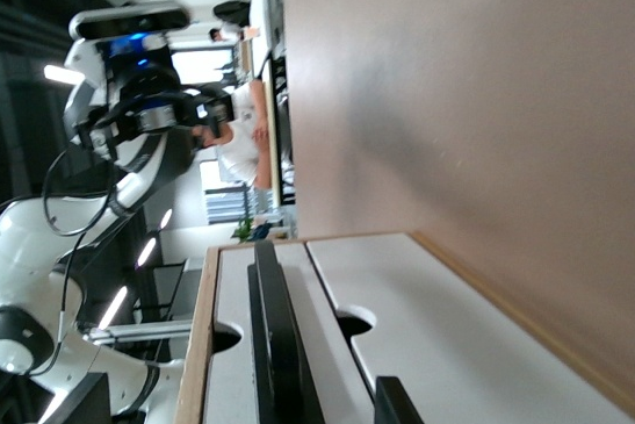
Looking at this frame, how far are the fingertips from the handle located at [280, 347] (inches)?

1.4

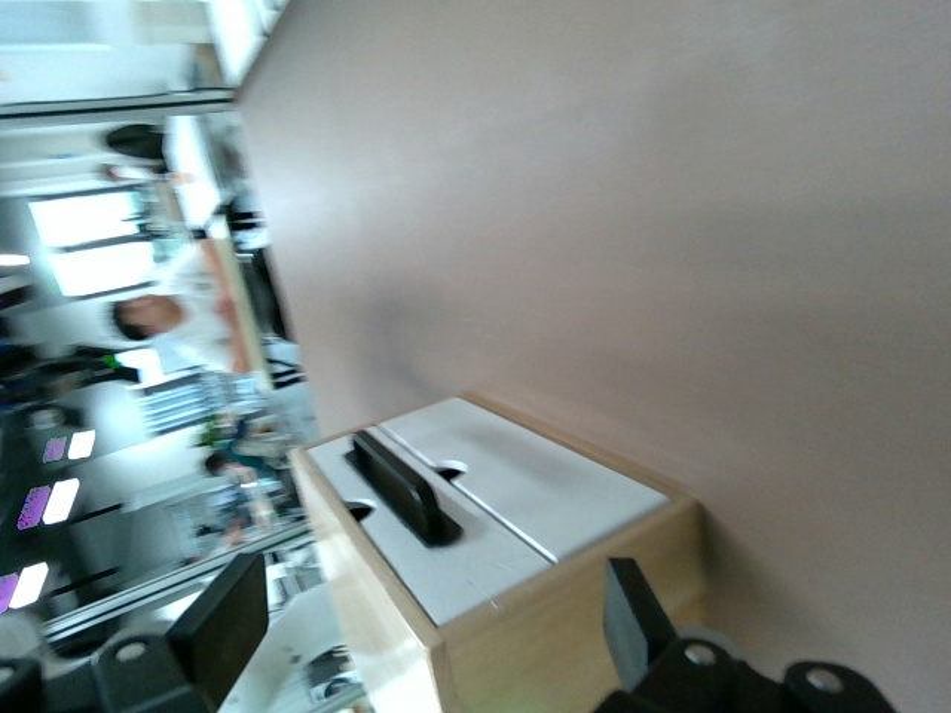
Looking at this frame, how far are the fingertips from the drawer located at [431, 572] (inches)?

8.0

